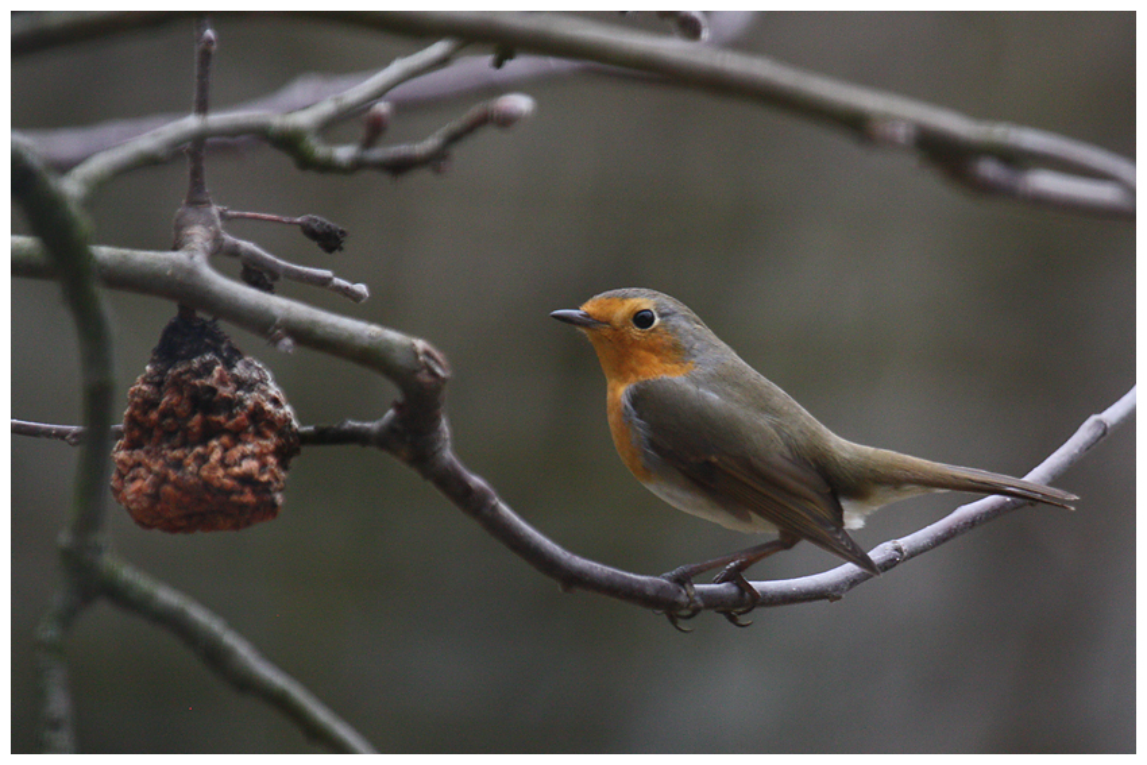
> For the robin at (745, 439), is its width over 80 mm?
No
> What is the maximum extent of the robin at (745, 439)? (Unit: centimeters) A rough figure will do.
Approx. 13 cm
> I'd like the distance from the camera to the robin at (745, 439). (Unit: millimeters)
Approx. 327 mm
